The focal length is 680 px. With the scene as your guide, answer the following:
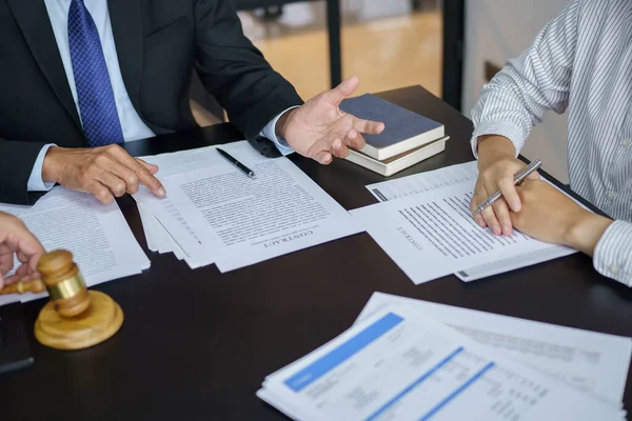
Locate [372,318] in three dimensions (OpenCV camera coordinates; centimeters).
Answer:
(8, 15, 92)

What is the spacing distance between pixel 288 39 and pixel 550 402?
3.05m

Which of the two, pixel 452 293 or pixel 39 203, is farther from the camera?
pixel 39 203

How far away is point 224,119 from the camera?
3.22m

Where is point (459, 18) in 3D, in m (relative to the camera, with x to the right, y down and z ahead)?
(0.73, -0.97, 3.44)

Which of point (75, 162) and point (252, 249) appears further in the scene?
point (75, 162)

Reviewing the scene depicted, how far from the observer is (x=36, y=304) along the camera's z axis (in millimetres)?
1004

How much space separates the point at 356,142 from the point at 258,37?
229cm

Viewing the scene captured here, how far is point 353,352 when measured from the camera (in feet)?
2.83

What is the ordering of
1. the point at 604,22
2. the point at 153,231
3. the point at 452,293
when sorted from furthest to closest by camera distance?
the point at 604,22, the point at 153,231, the point at 452,293

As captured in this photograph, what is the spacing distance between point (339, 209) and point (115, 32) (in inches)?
31.0

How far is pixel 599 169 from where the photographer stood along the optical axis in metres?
1.45

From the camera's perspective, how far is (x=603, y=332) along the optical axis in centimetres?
90

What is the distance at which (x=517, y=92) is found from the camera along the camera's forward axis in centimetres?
152

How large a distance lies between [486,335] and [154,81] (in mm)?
1143

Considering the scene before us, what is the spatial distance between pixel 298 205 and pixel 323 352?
0.42 m

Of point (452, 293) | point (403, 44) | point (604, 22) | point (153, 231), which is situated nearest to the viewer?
point (452, 293)

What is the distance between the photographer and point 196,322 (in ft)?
3.14

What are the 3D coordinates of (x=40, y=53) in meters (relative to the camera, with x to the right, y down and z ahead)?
(-0.62, -0.36, 1.54)

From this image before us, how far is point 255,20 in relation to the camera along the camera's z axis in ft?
11.2

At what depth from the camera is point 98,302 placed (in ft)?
3.15

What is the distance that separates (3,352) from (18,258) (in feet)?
0.67

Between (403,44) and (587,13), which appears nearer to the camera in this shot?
(587,13)
